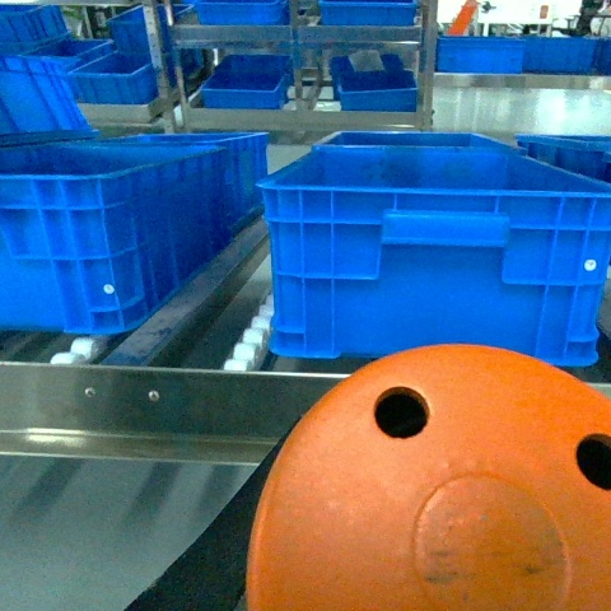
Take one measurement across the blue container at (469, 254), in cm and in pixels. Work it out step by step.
Physical size: about 29.5 cm
Opposite edges: (272, 249), (609, 259)
Size in the image = sqrt((609 - 272)^2 + (259 - 249)^2) = 337 px
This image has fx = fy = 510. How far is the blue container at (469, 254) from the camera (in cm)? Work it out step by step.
Depth = focal length * physical size / size in the image = 510 * 29.5 / 337 = 44.6 cm
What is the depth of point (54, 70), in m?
1.130
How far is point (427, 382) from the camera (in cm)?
8.0
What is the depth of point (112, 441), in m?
0.469
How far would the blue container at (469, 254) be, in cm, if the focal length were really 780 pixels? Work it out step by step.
Depth = focal length * physical size / size in the image = 780 * 29.5 / 337 = 68.3 cm
